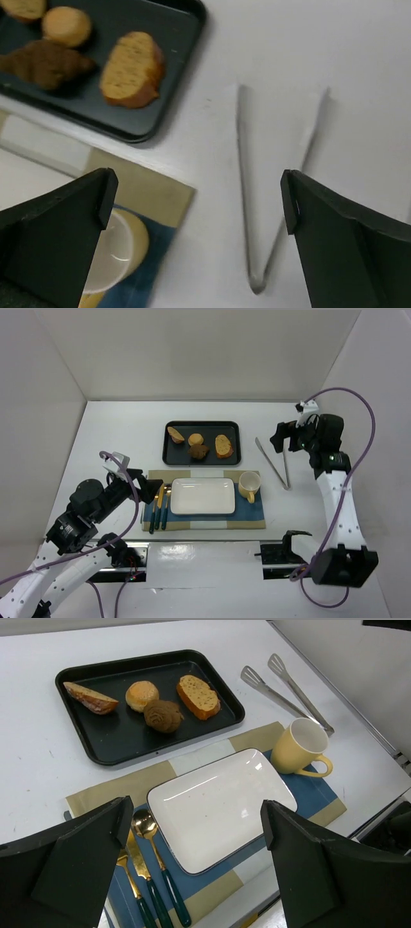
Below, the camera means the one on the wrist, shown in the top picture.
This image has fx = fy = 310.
<question>distance camera the black tray located at <125, 8>
Roughly is fine.</question>
<answer>about 483 mm</answer>
<question>distance from fingertips to the bread located at <43, 64>? Roughly is fine.</question>
<answer>about 359 mm</answer>
<question>Sideways adjustment for the black tray located at <125, 8>? Roughly is fine.</question>
<answer>left 130 mm</answer>
